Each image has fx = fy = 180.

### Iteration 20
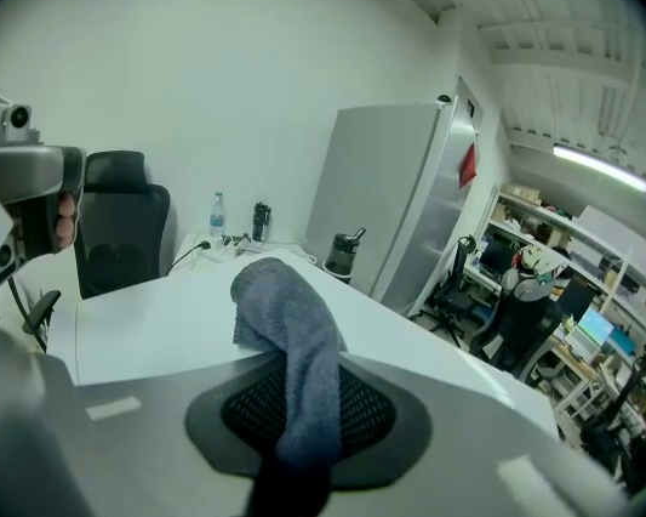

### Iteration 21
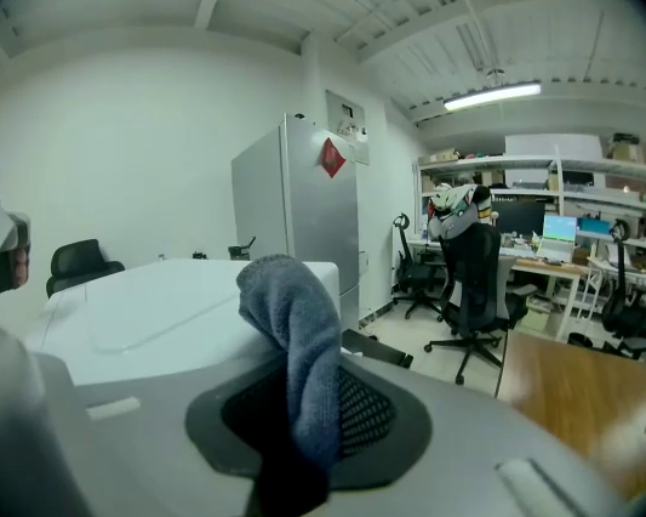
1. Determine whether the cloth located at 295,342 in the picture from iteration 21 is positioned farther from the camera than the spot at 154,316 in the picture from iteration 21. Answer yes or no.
No
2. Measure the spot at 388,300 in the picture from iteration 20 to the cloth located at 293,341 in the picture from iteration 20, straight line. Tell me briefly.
Approximately 0.666 m.
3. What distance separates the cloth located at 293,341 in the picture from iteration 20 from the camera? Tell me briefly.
Roughly 0.083 m.
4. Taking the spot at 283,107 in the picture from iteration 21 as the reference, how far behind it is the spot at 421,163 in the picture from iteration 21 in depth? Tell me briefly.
About 1.220 m further away.
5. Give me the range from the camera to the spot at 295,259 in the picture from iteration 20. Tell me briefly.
Its depth is about 0.277 m.
